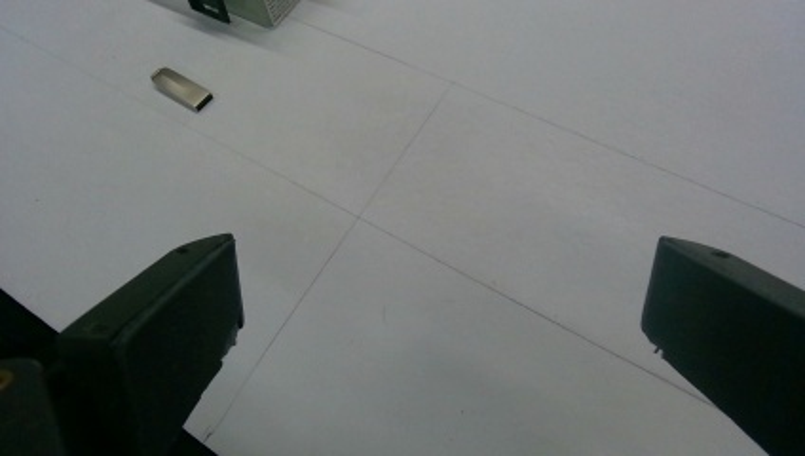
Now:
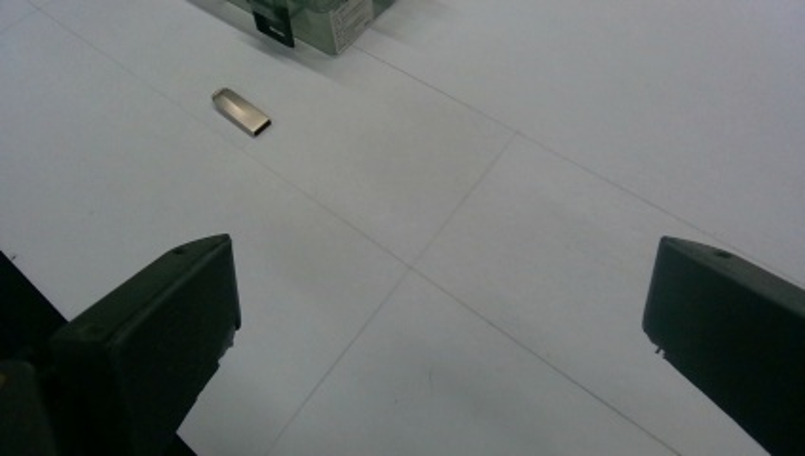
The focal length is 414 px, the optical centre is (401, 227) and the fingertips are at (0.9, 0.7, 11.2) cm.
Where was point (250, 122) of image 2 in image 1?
[191, 98]
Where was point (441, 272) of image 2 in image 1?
[388, 218]
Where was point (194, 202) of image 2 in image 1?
[143, 180]
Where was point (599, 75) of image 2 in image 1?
[530, 23]
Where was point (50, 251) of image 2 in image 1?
out of view
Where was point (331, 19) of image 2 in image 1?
out of view
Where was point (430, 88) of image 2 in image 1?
[366, 50]
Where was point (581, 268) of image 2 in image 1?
[521, 201]
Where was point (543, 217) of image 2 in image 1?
[482, 158]
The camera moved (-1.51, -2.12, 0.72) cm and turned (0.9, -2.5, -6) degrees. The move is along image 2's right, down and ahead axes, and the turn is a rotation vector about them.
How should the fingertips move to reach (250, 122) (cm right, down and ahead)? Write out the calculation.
Same point in image 1: (191, 98)
Lens distortion: small
Without the rotation = (191, 98) rotated by (-0.9, 2.5, 6) degrees = (228, 88)
Disparity in y = 88 − 122 = -34 px
Pixels from centre = 88 − 227 = -139 px
Depth = (focal length × move down − pixels from centre × move ahead) ÷ disparity = (414 × (-2.12) − (-139) × 0.72) ÷ (-34) = (-877.68 − (-100.08)) ÷ (-34) = -777.6 ÷ (-34) = 22.9 cm
Right of the camera = (x − centre x) × depth ÷ focal length = (250 − 401) × 22.9 ÷ 414 = -8.4 cm
Down from the camera = (y − centre y) × depth ÷ focal length = (122 − 227) × 22.9 ÷ 414 = -5.8 cm
From the fingertips = (right, down, depth) − fingertips = (-8.4, -5.8, 22.9) − (0.9, 0.7, 11.2) = (-9.3, -6.5, 11.7) cm
Between the fingers? no
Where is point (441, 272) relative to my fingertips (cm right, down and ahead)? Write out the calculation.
Same point in image 1: (388, 218)
Lens distortion: small
Without the rotation = (388, 218) rotated by (-0.9, 2.5, 6) degrees = (407, 224)
Disparity in y = 224 − 272 = -48 px
Pixels from centre = 224 − 227 = -3 px
Depth = (focal length × move down − pixels from centre × move ahead) ÷ disparity = (414 × (-2.12) − (-3) × 0.72) ÷ (-48) = (-877.68 − (-2.16)) ÷ (-48) = -875.52 ÷ (-48) = 18.2 cm
Right of the camera = (x − centre x) × depth ÷ focal length = (441 − 401) × 18.2 ÷ 414 = 1.8 cm
Down from the camera = (y − centre y) × depth ÷ focal length = (272 − 227) × 18.2 ÷ 414 = 2.0 cm
From the fingertips = (right, down, depth) − fingertips = (1.8, 2.0, 18.2) − (0.9, 0.7, 11.2) = (0.9, 1.3, 7.0) cm
Between the fingers? no
